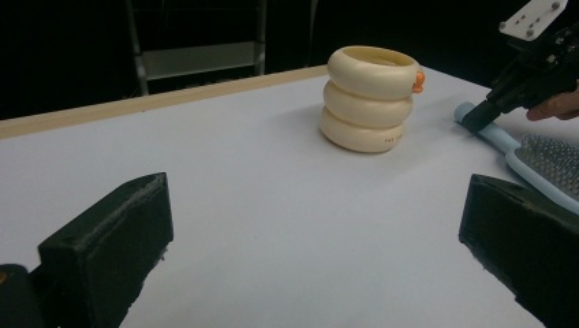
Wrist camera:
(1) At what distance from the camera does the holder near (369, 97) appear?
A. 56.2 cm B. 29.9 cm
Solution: B
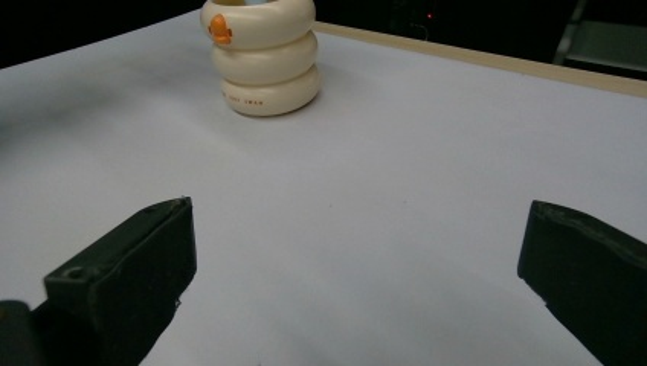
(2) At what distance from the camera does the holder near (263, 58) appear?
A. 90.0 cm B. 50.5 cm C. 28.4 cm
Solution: C
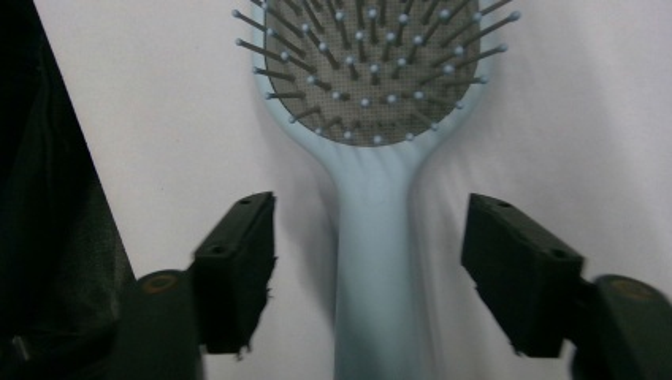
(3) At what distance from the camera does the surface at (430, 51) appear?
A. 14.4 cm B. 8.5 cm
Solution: B
